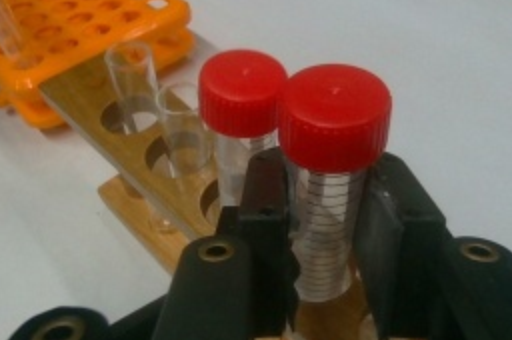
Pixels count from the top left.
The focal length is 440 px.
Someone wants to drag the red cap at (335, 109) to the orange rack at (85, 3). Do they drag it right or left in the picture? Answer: Left.
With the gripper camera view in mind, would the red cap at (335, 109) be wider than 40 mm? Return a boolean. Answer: False
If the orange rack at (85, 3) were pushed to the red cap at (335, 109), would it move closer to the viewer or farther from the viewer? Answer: Closer.
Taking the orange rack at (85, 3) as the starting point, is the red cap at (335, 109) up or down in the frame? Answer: Down.
